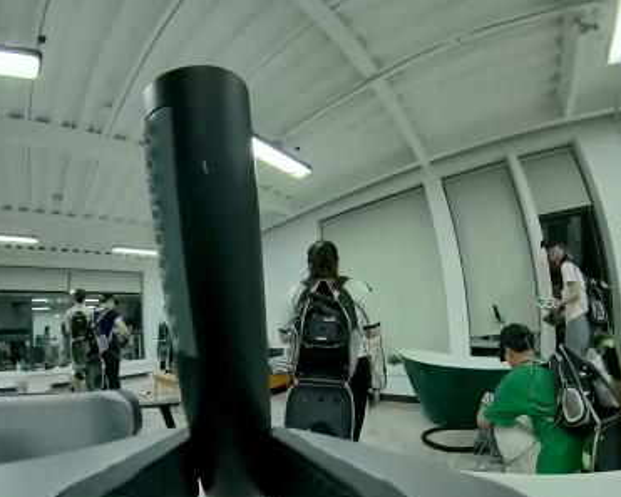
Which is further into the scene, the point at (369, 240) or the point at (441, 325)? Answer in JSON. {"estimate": "point at (369, 240)"}
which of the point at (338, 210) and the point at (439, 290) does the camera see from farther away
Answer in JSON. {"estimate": "point at (338, 210)"}
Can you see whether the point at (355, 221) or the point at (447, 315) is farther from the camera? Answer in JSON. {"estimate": "point at (355, 221)"}
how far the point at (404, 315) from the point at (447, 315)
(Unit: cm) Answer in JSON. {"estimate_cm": 51}
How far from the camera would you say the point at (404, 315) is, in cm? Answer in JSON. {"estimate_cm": 312}
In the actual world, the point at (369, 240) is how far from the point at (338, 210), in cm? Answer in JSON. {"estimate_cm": 64}
